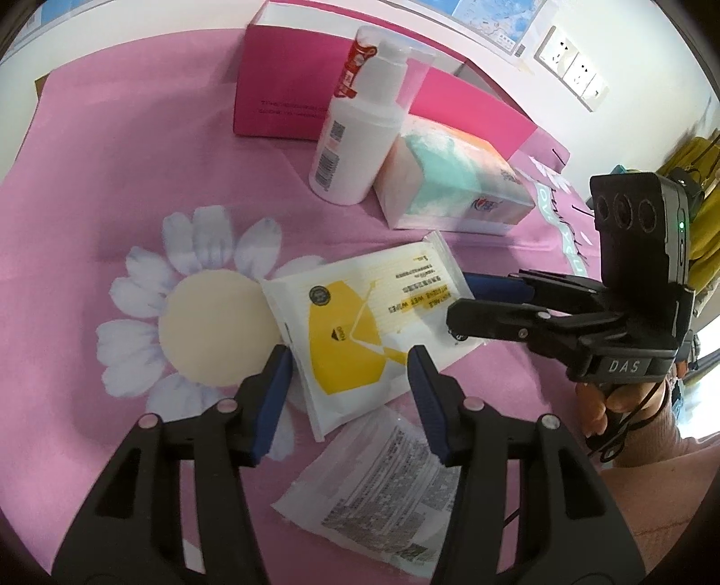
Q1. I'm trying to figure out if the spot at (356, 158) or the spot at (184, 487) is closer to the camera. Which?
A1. Going with the spot at (184, 487).

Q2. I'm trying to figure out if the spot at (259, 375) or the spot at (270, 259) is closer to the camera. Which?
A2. Going with the spot at (259, 375).

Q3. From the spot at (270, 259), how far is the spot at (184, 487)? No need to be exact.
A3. Approximately 5 in.

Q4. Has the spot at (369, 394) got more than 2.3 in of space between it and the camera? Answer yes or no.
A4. yes

